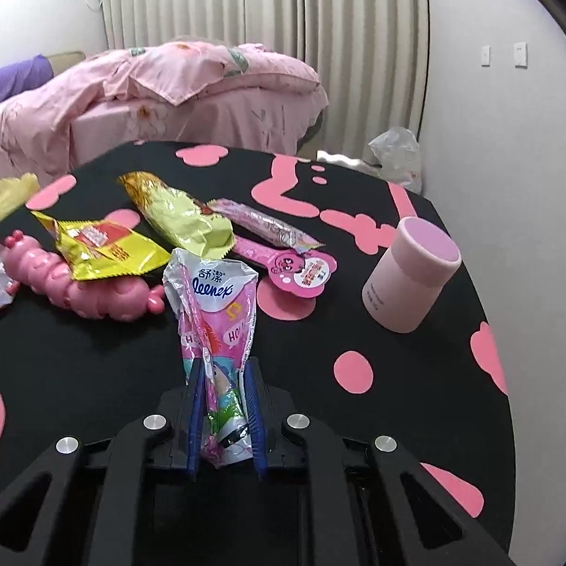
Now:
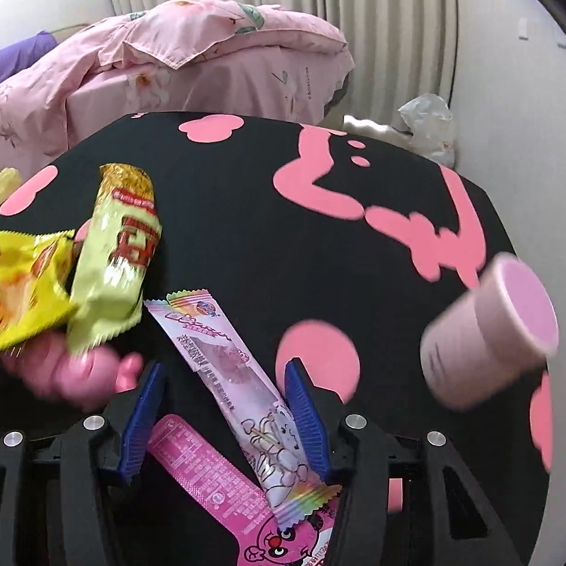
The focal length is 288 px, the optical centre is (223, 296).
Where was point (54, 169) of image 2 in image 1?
[72, 177]
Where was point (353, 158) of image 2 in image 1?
[314, 178]
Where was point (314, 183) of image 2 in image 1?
[282, 194]
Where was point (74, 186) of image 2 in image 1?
[89, 193]
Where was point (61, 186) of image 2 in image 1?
[77, 193]
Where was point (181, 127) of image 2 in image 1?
[178, 153]
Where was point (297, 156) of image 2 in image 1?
[270, 176]
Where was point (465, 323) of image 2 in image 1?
[386, 261]
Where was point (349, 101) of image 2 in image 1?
[323, 138]
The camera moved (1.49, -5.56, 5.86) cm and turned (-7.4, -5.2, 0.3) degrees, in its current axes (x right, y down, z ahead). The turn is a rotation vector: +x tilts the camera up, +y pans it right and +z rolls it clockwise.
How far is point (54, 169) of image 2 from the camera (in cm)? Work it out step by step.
In image 1: (72, 177)
Lens distortion: too large to triangulate
Estimated depth ≈ 26.0 cm
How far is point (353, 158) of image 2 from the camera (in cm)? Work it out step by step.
In image 1: (314, 178)
Lens distortion: too large to triangulate
Estimated depth ≈ 23.9 cm
